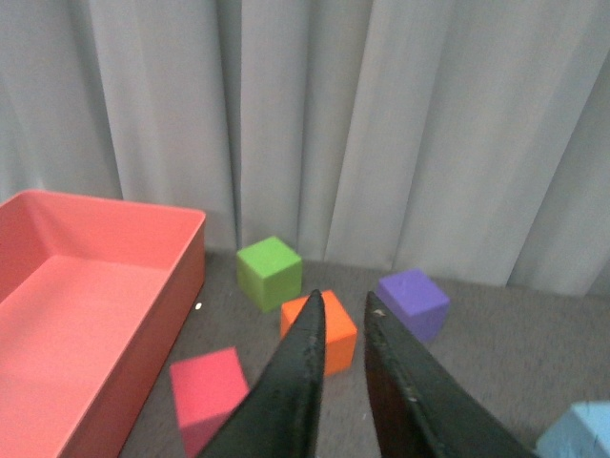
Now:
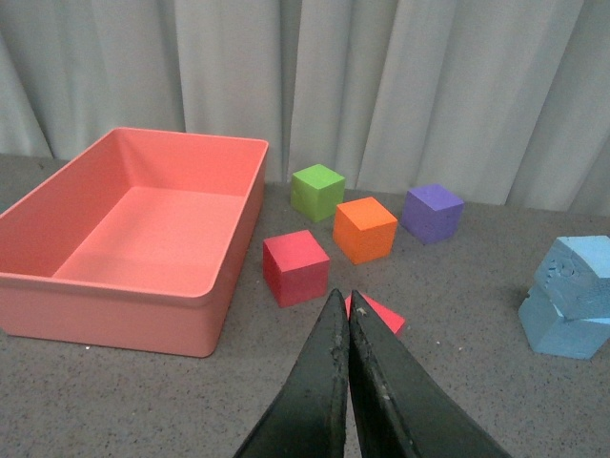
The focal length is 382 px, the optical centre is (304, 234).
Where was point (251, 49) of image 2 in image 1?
[187, 99]
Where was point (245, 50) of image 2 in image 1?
[180, 100]
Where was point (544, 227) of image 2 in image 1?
[556, 321]
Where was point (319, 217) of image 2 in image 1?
[269, 306]
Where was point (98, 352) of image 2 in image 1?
out of view
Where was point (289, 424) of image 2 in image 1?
on the gripper
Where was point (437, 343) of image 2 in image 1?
out of view
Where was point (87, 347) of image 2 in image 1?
out of view
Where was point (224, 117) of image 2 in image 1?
[162, 176]
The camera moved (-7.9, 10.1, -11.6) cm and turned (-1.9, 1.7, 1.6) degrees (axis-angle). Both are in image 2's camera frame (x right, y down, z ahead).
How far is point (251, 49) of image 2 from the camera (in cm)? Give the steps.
Match in image 1: (187, 99)
Lens distortion: small
With the camera's turn undone = (187, 99) rotated by (1.9, -1.7, -1.6) degrees = (169, 87)
Parallax in x = 169 - 251 = -82 px
Pixels from centre = 169 - 304 = -135 px
Depth = (focal length * move right - pixels from centre * move ahead) / parallax = (382 * (-7.9) - (-135) * (-11.6)) / (-82) = (-3017.8 - 1566) / (-82) = -4583.8 / (-82) = 55.9 cm
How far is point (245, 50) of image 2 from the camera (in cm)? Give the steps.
Match in image 1: (180, 100)
Lens distortion: small
With the camera's turn undone = (180, 100) rotated by (1.9, -1.7, -1.6) degrees = (162, 88)
Parallax in x = 162 - 245 = -83 px
Pixels from centre = 162 - 304 = -142 px
Depth = (focal length * move right - pixels from centre * move ahead) / parallax = (382 * (-7.9) - (-142) * (-11.6)) / (-83) = (-3017.8 - 1647.2) / (-83) = -4665 / (-83) = 56.2 cm
